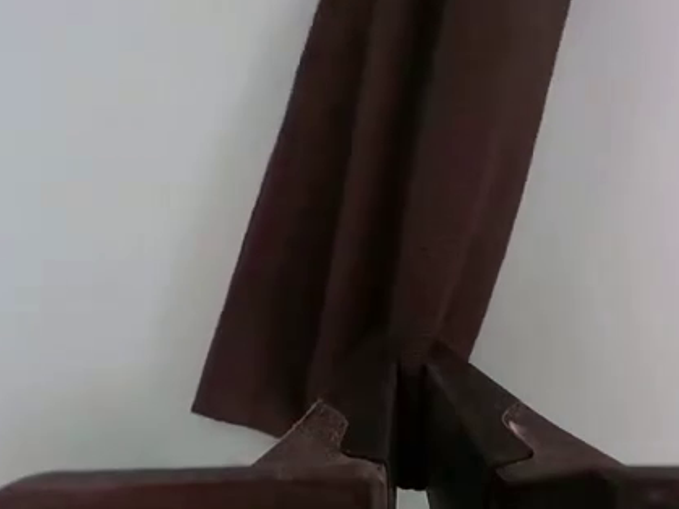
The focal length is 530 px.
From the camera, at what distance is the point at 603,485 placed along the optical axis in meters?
0.035

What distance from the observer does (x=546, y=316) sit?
0.415ft

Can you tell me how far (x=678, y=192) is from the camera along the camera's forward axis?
0.439 ft

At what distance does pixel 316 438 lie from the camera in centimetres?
6.4

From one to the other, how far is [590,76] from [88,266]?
0.135m

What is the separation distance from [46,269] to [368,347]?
78mm

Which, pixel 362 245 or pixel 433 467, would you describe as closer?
pixel 433 467

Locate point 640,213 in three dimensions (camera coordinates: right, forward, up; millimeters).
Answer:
(78, 132, 11)

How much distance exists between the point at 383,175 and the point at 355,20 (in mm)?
40

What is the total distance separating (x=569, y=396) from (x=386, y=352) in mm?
58

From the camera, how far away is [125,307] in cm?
12.3

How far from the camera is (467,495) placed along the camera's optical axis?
0.065 m

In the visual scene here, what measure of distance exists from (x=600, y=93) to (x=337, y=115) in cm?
7.0

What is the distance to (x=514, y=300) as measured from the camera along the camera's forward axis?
128 mm

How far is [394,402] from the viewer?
77mm

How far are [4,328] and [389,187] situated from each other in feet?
0.309

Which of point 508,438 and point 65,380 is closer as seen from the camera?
point 508,438

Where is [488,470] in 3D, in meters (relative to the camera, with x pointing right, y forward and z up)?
(0.017, 0.057, -0.024)

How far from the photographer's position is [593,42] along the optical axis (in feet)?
0.456

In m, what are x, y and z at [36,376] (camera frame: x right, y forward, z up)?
(-0.069, 0.120, -0.028)
